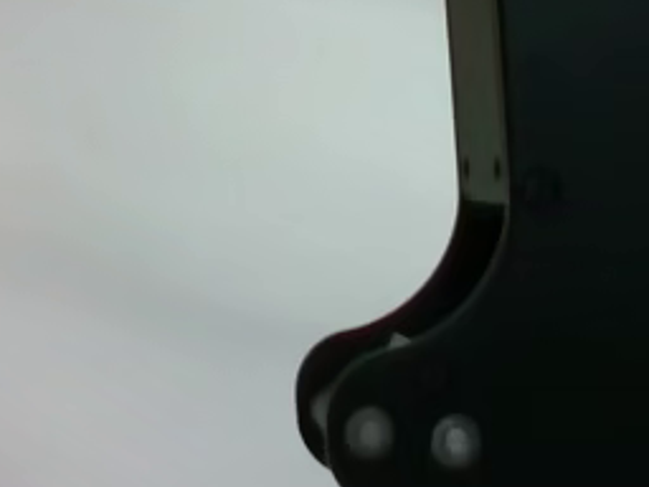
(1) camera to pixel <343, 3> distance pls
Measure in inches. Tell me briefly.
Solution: Maybe 24.3 inches.
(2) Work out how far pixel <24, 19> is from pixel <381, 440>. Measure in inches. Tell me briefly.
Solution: About 15.5 inches apart.
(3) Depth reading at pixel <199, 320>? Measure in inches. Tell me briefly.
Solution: 16.7 inches or so.
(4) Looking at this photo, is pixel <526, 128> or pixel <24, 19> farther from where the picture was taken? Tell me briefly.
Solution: Pixel <24, 19> is the more distant one.
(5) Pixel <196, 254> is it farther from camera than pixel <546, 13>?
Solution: yep
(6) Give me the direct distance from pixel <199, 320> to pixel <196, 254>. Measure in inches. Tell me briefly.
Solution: Roughly 1.2 inches.
